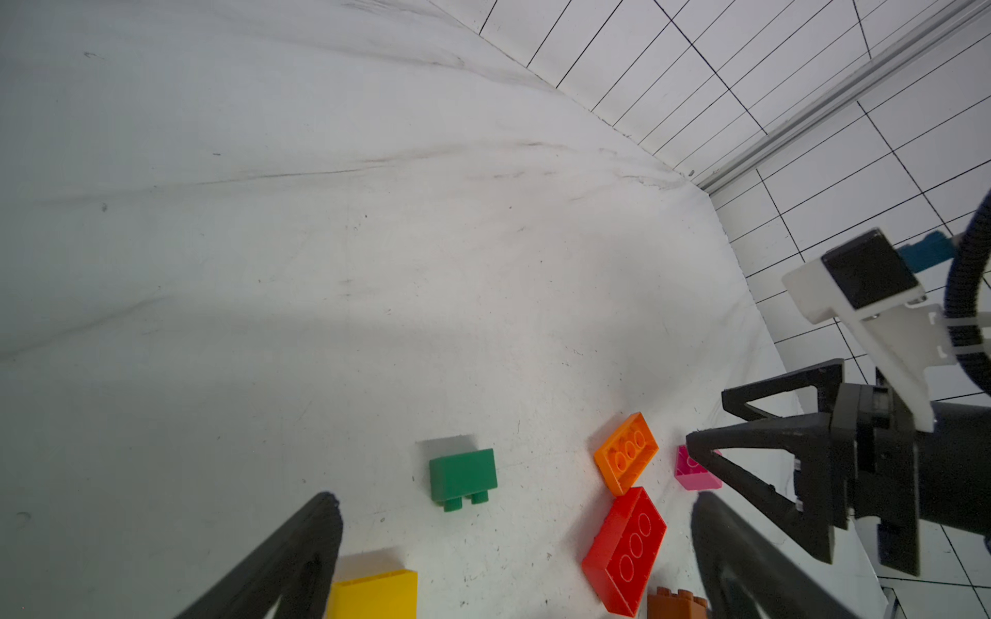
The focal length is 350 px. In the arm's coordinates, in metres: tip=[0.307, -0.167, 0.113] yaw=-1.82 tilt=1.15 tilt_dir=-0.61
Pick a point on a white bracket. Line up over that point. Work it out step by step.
White bracket: at (879, 343)
Where the gripper would land: (384, 521)
Gap right in the image ~ 0.176 m
Gap up in the image ~ 0.071 m
Image right, in the arm's axes = (cos(yaw), sin(yaw)) = (cos(-1.82), sin(-1.82)) = (-0.247, -0.969)
Image up, in the arm's axes = (-sin(yaw), cos(yaw)) = (0.969, -0.247)
Move = gap right * image right + gap up * image up = 0.176 * (-0.247, -0.969) + 0.071 * (0.969, -0.247) = (0.025, -0.188) m
Target = tip + move = (0.307, -0.167) + (0.025, -0.188) = (0.332, -0.355) m
Length of the move = sqrt(0.025**2 + (-0.188)**2) = 0.190 m
Lined up before moving (within 0.02 m)? 0.190 >= 0.02, so no
